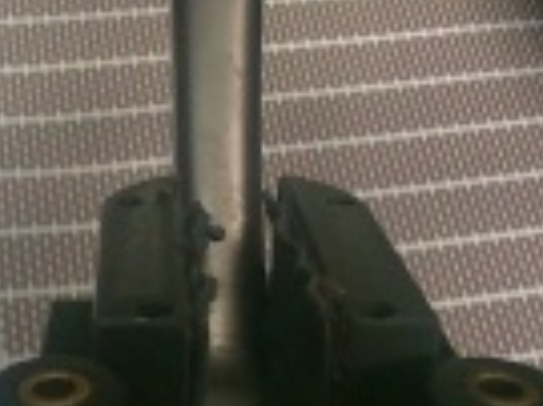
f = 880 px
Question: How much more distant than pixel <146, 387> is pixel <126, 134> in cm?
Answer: 10.6 cm.

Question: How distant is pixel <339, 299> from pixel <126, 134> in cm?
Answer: Estimated: 10.7 cm.

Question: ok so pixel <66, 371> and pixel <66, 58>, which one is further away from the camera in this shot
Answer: That would be pixel <66, 58>.

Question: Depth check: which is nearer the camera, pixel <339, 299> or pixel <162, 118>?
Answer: Pixel <339, 299> sits closer.

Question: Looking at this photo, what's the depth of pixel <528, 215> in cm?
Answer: 19.0 cm from the camera.

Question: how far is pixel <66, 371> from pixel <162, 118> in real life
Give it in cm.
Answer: 11.8 cm or so.

